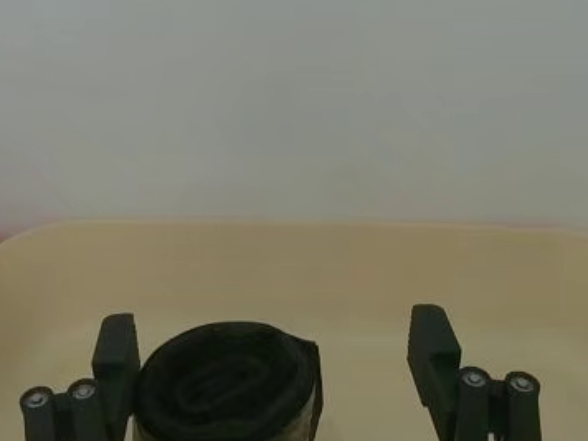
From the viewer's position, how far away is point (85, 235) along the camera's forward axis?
36.0 centimetres

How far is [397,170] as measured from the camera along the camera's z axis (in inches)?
13.63

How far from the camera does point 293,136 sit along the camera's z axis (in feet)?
1.099

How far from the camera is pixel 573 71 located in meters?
0.312

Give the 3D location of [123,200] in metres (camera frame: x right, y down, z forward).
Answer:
(-0.096, -0.011, 0.362)

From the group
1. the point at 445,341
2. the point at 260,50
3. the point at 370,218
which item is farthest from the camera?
the point at 370,218

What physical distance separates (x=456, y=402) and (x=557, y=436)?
0.229 metres

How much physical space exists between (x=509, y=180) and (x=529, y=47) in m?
0.074

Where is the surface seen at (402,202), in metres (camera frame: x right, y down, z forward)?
(0.058, -0.010, 0.358)

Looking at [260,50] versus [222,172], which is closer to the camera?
[260,50]

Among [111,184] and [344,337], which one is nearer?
[111,184]

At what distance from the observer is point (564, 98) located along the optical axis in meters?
0.320

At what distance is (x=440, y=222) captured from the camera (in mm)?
363

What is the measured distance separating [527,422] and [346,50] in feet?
0.673

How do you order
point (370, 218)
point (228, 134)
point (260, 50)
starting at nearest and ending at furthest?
point (260, 50) < point (228, 134) < point (370, 218)

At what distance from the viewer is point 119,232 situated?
0.360m

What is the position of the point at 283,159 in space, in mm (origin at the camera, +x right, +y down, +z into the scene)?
(-6, -32, 343)

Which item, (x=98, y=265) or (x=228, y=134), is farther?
(x=98, y=265)

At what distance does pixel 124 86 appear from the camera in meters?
0.319

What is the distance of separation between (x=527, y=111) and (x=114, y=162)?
0.213 m

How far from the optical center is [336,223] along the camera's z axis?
35.4cm

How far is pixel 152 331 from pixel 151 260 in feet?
0.159

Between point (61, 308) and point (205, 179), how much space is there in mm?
119
